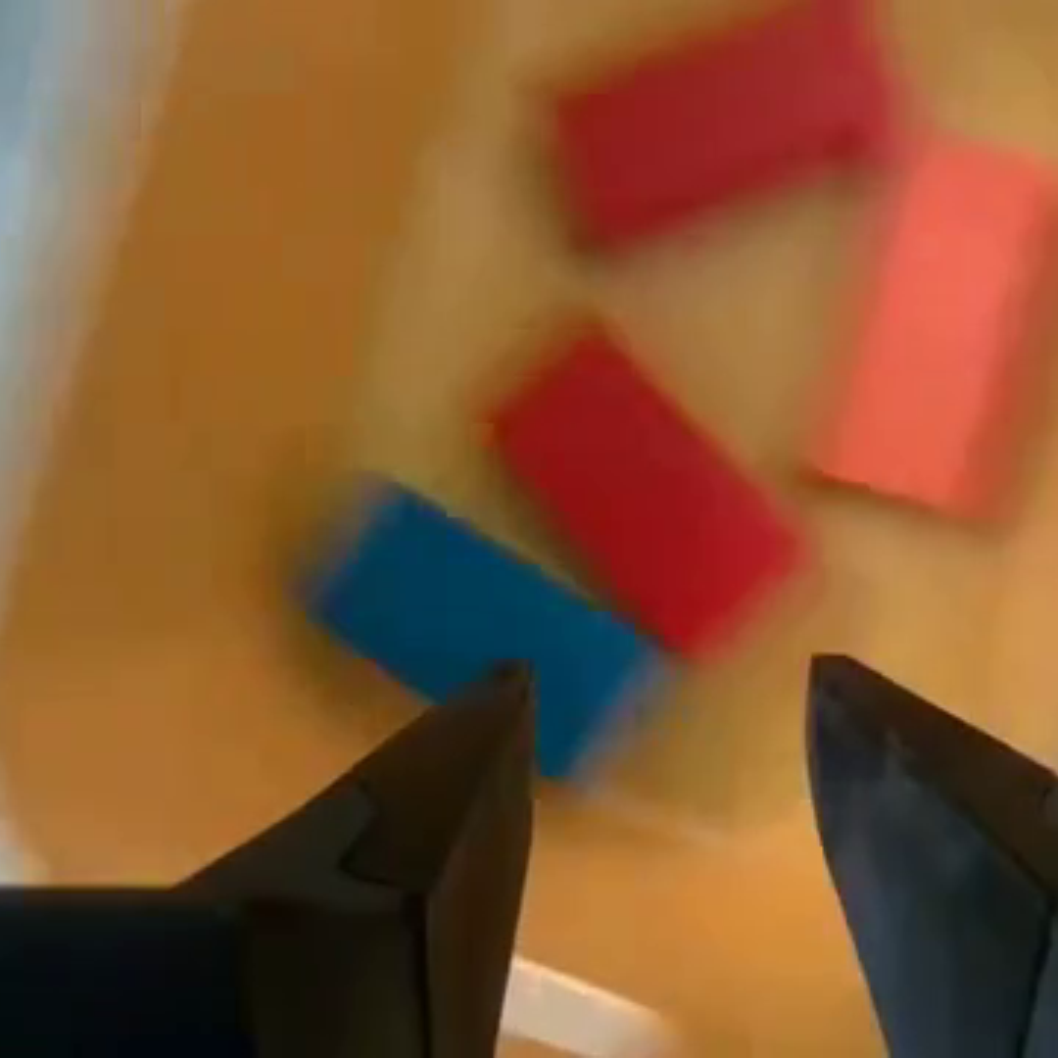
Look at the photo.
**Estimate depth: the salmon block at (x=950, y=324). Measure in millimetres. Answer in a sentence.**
The salmon block at (x=950, y=324) is at a depth of 156 mm.

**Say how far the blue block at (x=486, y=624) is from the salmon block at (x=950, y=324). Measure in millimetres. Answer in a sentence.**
The vector from the blue block at (x=486, y=624) to the salmon block at (x=950, y=324) has a length of 92 mm.

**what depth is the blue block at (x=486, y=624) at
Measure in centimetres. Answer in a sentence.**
From the lens, the blue block at (x=486, y=624) is about 16.5 cm away.

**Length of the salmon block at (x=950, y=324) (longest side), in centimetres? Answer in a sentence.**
The physical length of the salmon block at (x=950, y=324) comes to roughly 6.0 cm.

